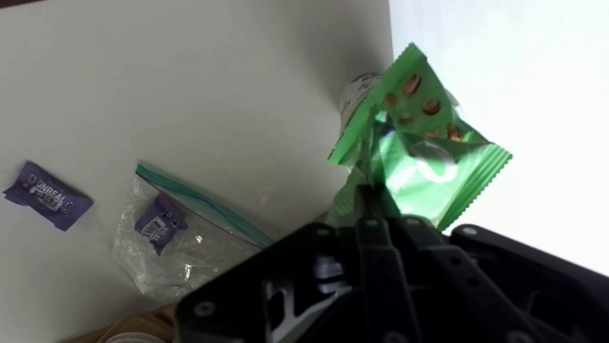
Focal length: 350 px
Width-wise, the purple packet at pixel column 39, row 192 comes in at 39 millimeters.
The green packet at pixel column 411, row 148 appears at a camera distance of 159 millimeters.
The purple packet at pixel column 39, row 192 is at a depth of 366 millimeters.
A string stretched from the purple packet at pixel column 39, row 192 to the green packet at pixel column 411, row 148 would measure 389 millimeters.
